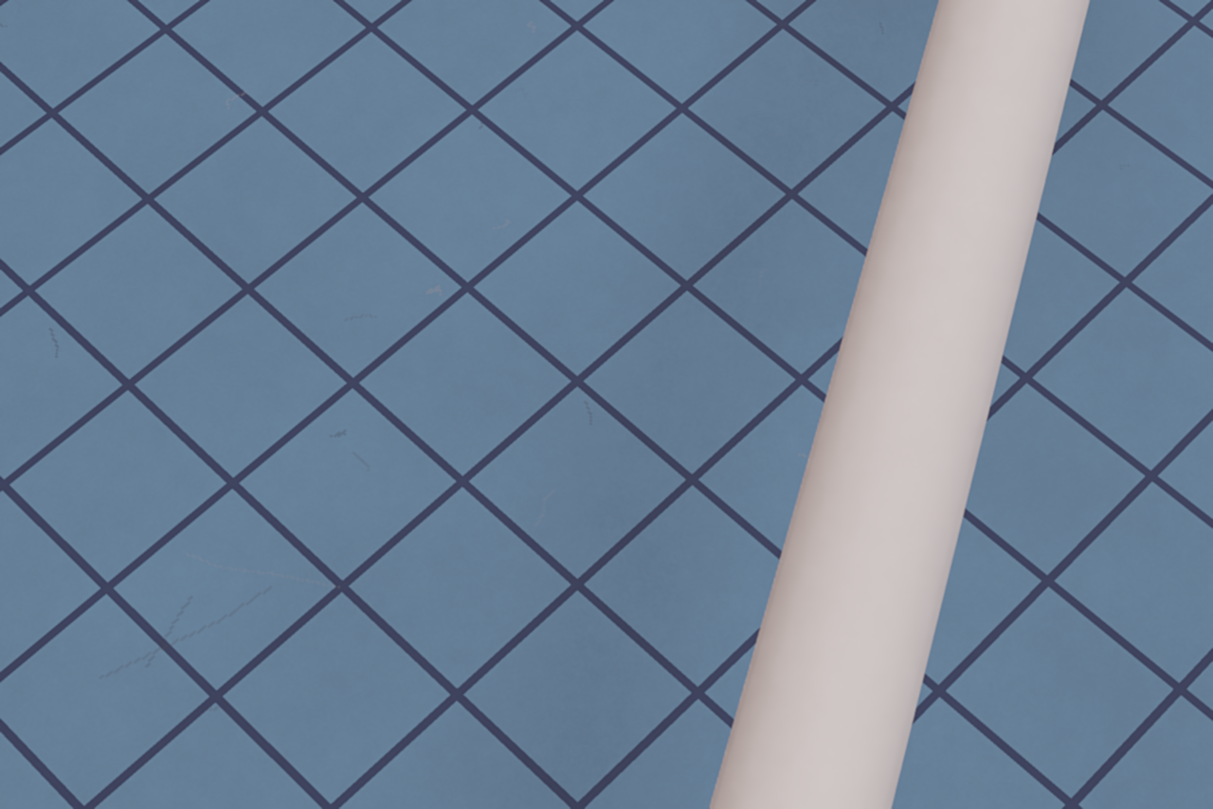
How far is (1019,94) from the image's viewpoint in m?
0.278

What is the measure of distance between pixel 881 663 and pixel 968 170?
61 mm

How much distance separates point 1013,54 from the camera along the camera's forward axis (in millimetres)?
280

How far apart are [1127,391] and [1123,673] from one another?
64 mm

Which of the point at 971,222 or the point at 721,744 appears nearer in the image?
the point at 971,222

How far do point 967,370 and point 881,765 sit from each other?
0.046 metres

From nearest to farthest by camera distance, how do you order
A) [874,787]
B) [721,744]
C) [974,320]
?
[874,787]
[974,320]
[721,744]

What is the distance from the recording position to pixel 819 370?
510 millimetres

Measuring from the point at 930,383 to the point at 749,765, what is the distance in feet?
0.156

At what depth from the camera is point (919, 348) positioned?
261mm

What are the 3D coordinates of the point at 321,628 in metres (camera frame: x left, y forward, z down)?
(0.057, 0.481, 0.045)

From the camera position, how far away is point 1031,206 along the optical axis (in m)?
0.276

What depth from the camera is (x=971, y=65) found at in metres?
0.280

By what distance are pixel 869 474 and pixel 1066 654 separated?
23.7cm

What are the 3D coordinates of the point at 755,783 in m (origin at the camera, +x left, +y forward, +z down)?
(-0.015, 0.238, 0.037)

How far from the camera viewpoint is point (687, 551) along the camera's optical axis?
1.604 feet

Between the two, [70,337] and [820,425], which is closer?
[820,425]

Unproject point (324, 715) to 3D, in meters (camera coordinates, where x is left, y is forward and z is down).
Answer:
(0.055, 0.472, 0.061)

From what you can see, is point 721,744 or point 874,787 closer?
point 874,787

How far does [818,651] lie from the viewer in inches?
9.58

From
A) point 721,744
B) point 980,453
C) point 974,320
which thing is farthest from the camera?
point 980,453

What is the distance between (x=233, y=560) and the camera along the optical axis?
0.489m

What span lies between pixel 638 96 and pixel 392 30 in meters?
0.059
